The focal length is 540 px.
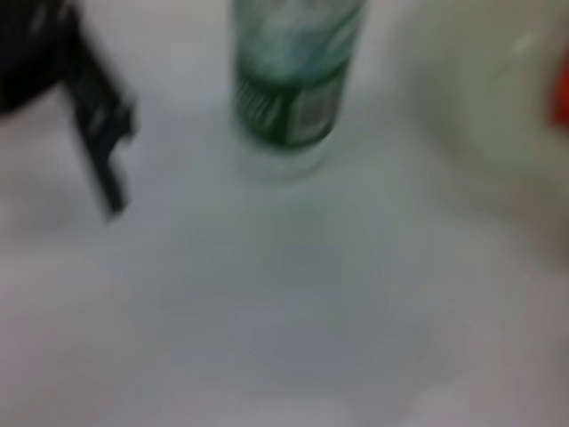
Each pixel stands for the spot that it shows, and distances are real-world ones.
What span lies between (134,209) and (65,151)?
0.06m

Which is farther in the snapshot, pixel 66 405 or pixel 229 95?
pixel 229 95

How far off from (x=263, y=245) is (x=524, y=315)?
0.15 metres

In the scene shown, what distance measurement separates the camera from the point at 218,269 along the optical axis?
291 millimetres

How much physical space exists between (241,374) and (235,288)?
0.147 ft

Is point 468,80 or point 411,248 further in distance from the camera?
point 468,80

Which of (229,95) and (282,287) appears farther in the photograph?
(229,95)

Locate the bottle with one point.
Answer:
(293,89)

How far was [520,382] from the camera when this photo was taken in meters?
0.28

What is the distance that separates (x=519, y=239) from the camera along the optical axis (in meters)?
0.32

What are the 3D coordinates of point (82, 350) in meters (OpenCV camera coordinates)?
(-0.102, 0.066, 0.265)

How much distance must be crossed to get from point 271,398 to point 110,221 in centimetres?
12.9

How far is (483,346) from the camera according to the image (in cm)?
28.5

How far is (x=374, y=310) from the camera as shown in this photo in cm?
28.8

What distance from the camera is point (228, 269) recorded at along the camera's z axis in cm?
29.1

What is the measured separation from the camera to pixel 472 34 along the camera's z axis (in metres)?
0.38

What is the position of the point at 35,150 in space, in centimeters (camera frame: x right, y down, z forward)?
(-14.7, -3.7, 31.4)

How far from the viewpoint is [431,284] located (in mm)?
299
